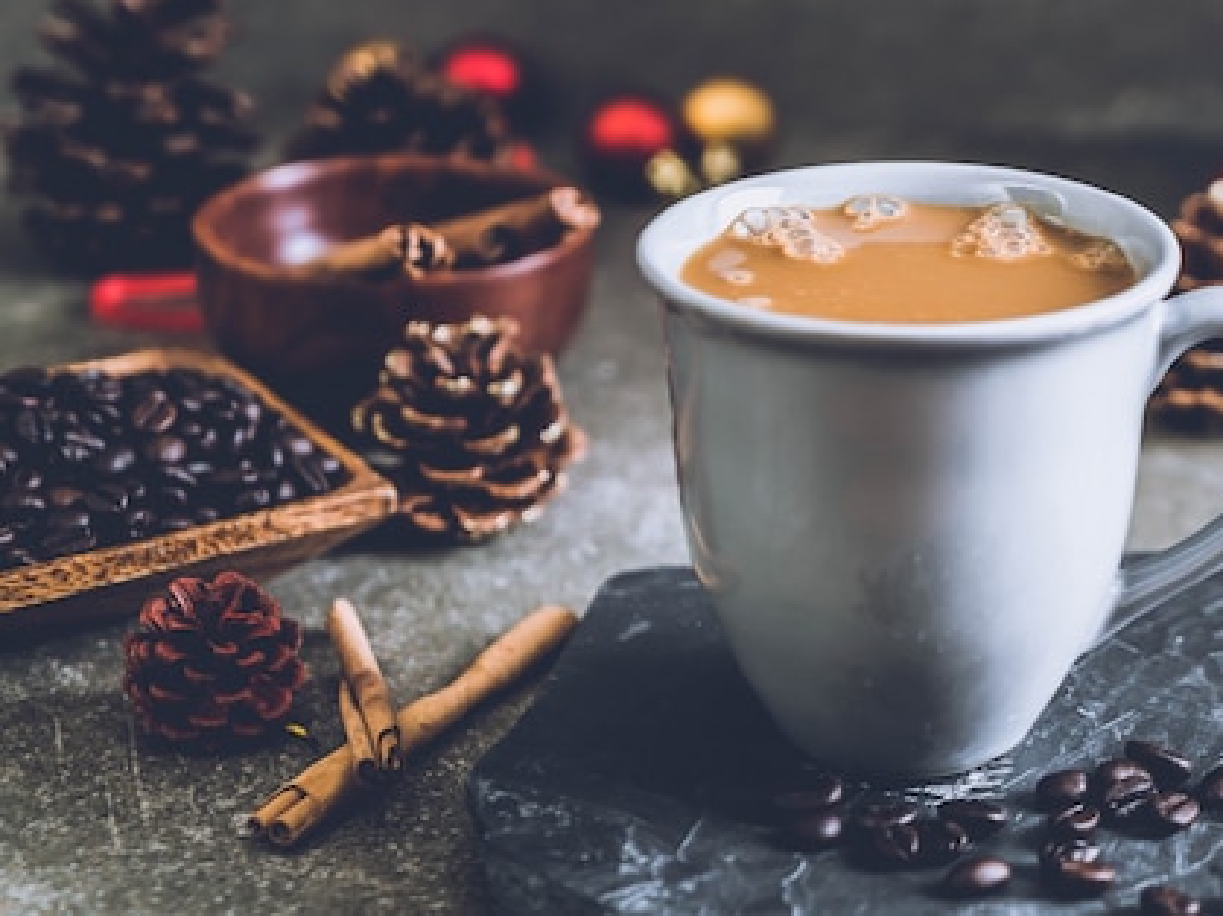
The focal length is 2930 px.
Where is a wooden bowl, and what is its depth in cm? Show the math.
Pixel: (360, 307)
Opposite edges: (199, 284), (591, 249)
Size in pixels = sqrt((591 - 199)^2 + (284 - 249)^2) = 394 px
Physical size: about 9.2 cm
Depth = focal length * physical size / size in pixels = 2930 * 9.2 / 394 = 68.4 cm
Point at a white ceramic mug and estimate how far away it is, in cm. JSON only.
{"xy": [941, 474], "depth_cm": 51.3}
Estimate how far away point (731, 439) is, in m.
0.522
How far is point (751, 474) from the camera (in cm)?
52.2
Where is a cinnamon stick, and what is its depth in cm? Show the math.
Pixel: (413, 724)
Opposite edges: (258, 835), (573, 614)
Size in pixels = sqrt((573 - 258)^2 + (835 - 614)^2) = 385 px
Physical size: about 7.6 cm
Depth = focal length * physical size / size in pixels = 2930 * 7.6 / 385 = 57.8 cm
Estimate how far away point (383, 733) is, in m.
0.566
